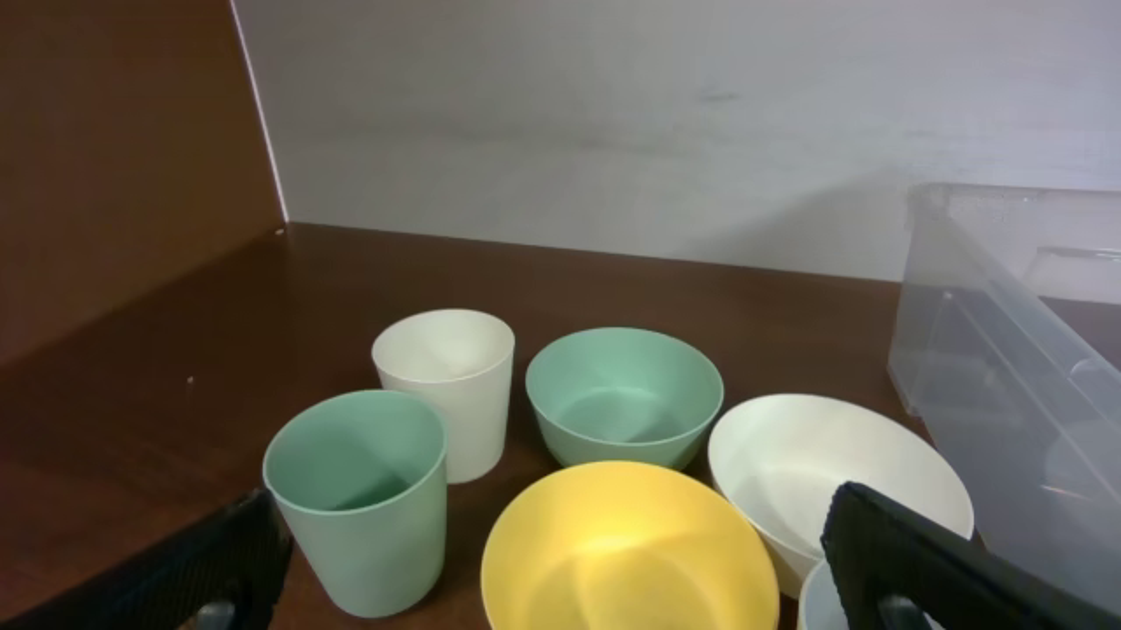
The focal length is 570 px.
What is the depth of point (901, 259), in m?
0.562
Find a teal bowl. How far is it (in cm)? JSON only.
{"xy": [624, 385], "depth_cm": 40.9}
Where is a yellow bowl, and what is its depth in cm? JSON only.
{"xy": [620, 552], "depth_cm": 28.7}
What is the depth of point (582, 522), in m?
0.285
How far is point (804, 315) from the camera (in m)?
0.513
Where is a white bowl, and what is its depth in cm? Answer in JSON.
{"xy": [796, 443], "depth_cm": 34.1}
